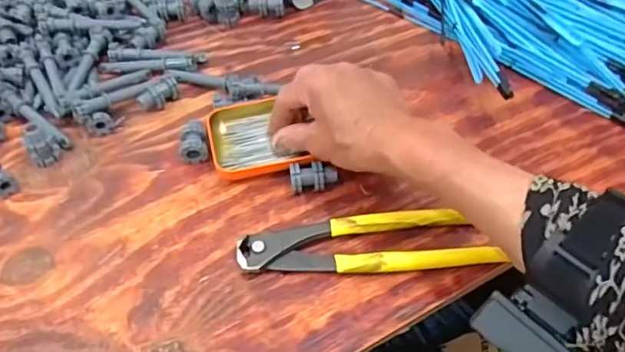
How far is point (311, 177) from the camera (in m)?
0.428
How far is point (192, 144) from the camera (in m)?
0.461
